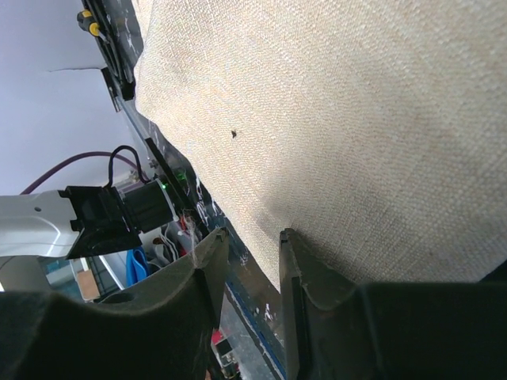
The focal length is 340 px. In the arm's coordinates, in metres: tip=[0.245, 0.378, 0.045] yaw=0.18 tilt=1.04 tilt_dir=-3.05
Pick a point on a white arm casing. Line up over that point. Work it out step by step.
White arm casing: pixel (13, 225)
Where the gripper would land: (281, 219)
Gap right in the picture ≈ -0.237 m
Gap up in the picture ≈ -0.150 m
Picture right, in the arm's axes = (cos(yaw), sin(yaw)) = (cos(0.18), sin(0.18)) = (0.984, 0.179)
Picture up, in the arm's axes = (-sin(yaw), cos(yaw)) = (-0.179, 0.984)
Move = gap right × picture right + gap up × picture up = -0.237 × (0.984, 0.179) + (-0.150) × (-0.179, 0.984) = (-0.206, -0.190) m
New position = tip + move = (0.245, 0.378) + (-0.206, -0.190) = (0.039, 0.188) m
Length of the move = √((-0.206)² + (-0.190)²) = 0.280 m
Lined up before the move (within 0.02 m)? 0.280 ≥ 0.02, so no
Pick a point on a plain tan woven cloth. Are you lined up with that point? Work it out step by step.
Plain tan woven cloth: pixel (412, 108)
Where the gripper would land: (281, 219)
Gap right in the picture ≈ 0.032 m
Gap up in the picture ≈ 0.068 m
Picture right, in the arm's axes = (cos(yaw), sin(yaw)) = (cos(0.18), sin(0.18)) = (0.984, 0.179)
Picture up, in the arm's axes = (-sin(yaw), cos(yaw)) = (-0.179, 0.984)
Move = gap right × picture right + gap up × picture up = 0.032 × (0.984, 0.179) + 0.068 × (-0.179, 0.984) = (0.019, 0.073) m
New position = tip + move = (0.245, 0.378) + (0.019, 0.073) = (0.264, 0.451) m
Length of the move = √(0.019² + 0.073²) = 0.075 m
Lined up (within 0.02 m)? 0.075 ≥ 0.02, so no
